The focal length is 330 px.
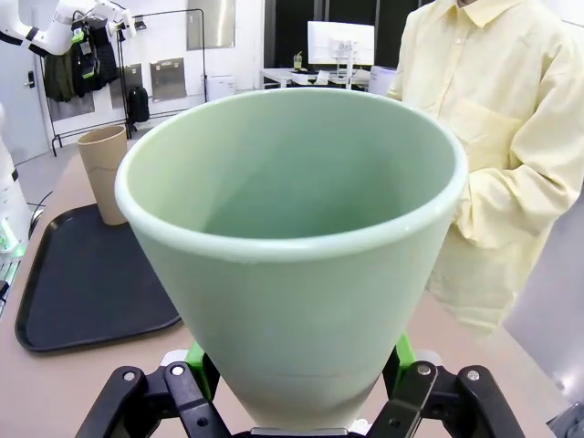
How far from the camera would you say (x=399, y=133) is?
0.091 metres

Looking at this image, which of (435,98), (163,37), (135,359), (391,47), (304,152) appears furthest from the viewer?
(391,47)

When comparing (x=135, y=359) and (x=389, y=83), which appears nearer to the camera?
(x=135, y=359)

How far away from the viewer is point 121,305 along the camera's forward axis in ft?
1.224

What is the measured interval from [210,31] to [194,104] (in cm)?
96.2

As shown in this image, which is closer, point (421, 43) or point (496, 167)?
point (496, 167)

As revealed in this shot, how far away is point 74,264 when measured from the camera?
16.92 inches

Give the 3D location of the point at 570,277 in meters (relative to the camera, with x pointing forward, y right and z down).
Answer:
(1.674, 1.891, 0.324)

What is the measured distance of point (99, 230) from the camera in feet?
1.661

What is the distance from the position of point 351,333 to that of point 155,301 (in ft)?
1.219

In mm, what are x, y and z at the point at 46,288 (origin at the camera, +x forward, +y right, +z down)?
(381, -361, 85)

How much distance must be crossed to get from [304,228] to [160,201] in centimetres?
5.9

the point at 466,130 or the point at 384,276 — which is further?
the point at 466,130

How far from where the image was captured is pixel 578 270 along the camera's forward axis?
1.729 meters

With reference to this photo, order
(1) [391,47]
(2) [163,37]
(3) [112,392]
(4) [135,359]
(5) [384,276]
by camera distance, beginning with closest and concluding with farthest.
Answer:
(5) [384,276]
(3) [112,392]
(4) [135,359]
(2) [163,37]
(1) [391,47]

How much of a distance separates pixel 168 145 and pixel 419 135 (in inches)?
2.76

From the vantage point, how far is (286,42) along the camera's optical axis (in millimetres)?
3847

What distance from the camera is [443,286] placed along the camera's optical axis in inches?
24.19

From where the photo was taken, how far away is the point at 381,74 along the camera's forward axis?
2.674 meters

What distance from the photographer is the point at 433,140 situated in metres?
0.078

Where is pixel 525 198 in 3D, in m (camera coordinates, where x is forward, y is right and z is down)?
(0.442, 0.373, -0.052)

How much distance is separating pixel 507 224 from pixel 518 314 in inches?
53.68

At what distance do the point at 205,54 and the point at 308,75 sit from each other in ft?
5.149
